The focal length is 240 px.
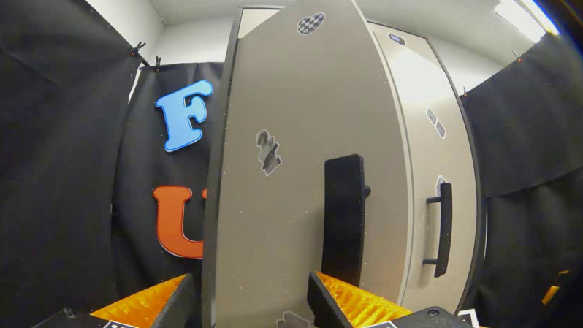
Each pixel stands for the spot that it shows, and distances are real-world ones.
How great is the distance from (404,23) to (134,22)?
221.2cm

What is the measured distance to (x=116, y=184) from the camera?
645 mm

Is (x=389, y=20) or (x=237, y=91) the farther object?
(x=389, y=20)

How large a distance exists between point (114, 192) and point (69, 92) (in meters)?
0.427

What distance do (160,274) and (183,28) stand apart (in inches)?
76.18

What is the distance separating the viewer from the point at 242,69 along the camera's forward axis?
341mm

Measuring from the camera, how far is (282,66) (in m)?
0.284

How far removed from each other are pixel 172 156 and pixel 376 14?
2.051 meters

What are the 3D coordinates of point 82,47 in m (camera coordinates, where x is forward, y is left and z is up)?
(0.422, 0.631, 0.445)

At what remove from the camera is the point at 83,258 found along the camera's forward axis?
434mm

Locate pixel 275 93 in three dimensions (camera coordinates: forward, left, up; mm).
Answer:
(280, 17, 101)

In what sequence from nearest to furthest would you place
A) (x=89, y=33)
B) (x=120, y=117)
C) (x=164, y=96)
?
(x=89, y=33), (x=120, y=117), (x=164, y=96)

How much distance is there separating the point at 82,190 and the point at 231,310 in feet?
2.020

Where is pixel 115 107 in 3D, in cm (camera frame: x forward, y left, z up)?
(64.1, 62.1, 24.8)

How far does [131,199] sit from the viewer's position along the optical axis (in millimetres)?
665

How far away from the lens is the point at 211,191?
300 millimetres

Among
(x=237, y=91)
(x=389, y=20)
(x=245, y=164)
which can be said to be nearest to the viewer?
(x=245, y=164)

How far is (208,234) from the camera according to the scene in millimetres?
280

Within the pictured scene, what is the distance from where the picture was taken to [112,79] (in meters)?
0.612

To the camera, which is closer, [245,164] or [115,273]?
[245,164]

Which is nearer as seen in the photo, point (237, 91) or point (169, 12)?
point (237, 91)

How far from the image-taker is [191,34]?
143.6 centimetres

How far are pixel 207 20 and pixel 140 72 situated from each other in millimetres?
1123
